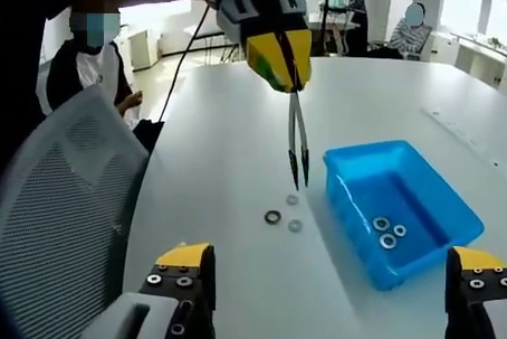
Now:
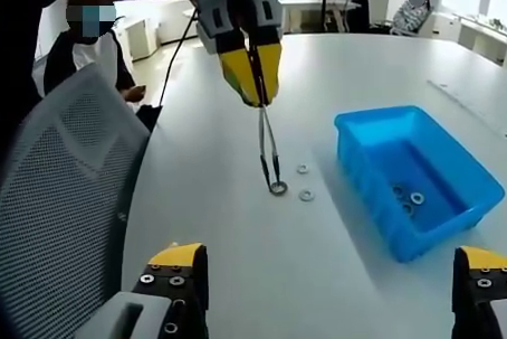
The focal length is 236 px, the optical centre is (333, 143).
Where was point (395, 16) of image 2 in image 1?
[393, 36]
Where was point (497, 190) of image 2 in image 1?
[477, 225]
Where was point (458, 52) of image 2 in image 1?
[453, 75]
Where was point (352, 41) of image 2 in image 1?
[348, 65]
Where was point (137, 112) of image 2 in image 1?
[136, 127]
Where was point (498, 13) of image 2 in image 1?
[496, 32]
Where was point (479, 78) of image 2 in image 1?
[472, 105]
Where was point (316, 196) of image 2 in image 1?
[304, 226]
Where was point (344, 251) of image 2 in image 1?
[328, 279]
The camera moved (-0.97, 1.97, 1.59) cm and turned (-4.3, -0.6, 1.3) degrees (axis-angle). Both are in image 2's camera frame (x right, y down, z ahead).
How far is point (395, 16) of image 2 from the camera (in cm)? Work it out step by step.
Match in image 1: (393, 36)
Lens distortion: too large to triangulate
Estimated depth ≈ 218.4 cm
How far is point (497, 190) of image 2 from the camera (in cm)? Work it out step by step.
Match in image 1: (477, 225)
Lens distortion: too large to triangulate
Estimated depth ≈ 18.8 cm
